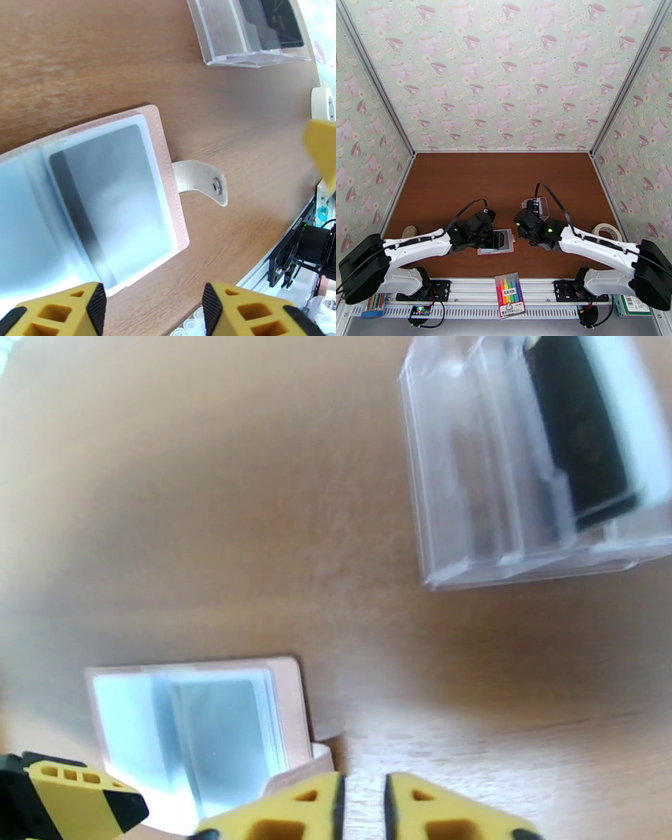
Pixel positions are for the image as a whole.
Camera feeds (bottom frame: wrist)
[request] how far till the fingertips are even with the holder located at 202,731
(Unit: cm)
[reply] 6.3 cm
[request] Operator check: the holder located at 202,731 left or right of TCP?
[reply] left
